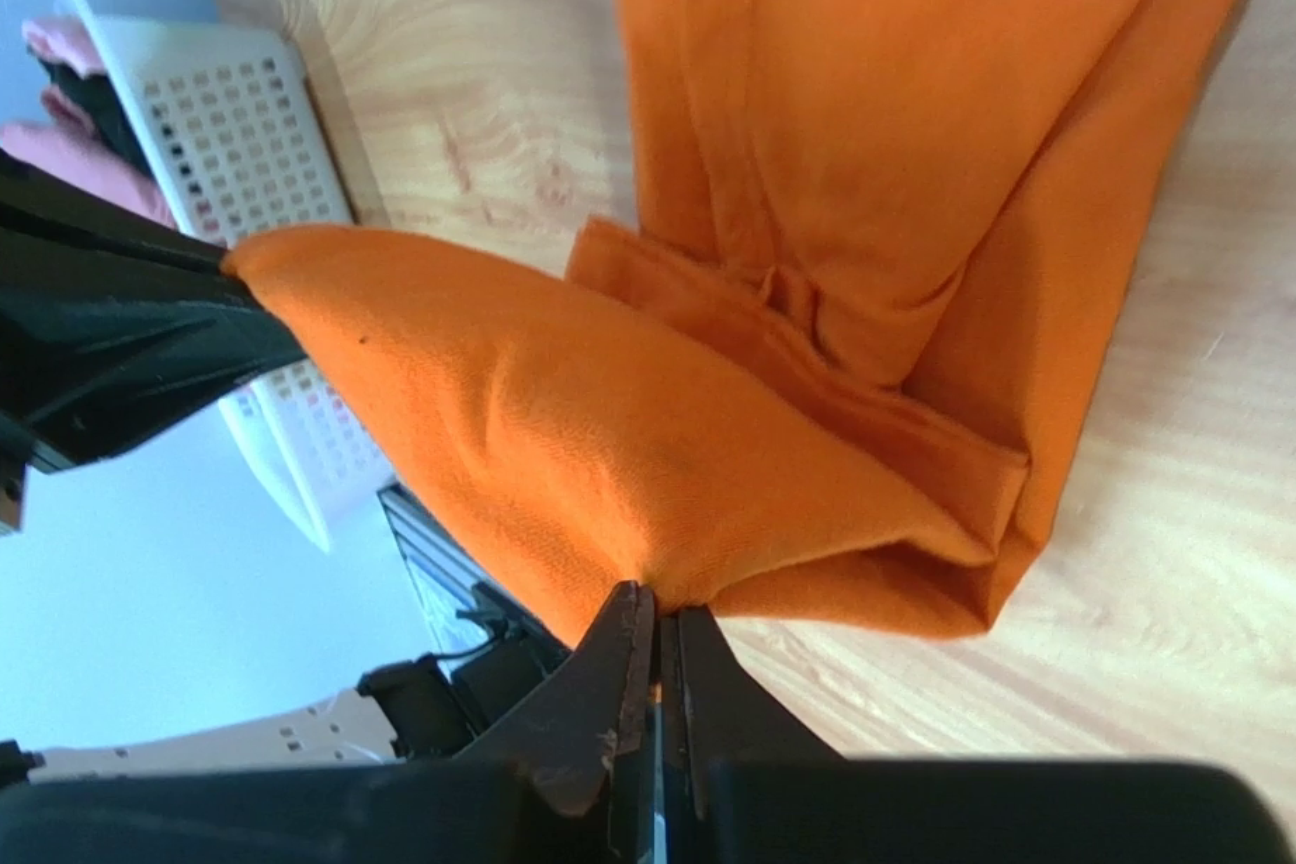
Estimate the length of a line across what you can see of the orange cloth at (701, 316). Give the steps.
Real size ≈ 19.0 cm
Opposite edges: (280, 316), (1115, 316)
Apparent size = 1115 - 280 = 835 px
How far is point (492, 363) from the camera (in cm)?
17.6
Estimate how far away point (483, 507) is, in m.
0.179
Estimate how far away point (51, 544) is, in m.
0.720
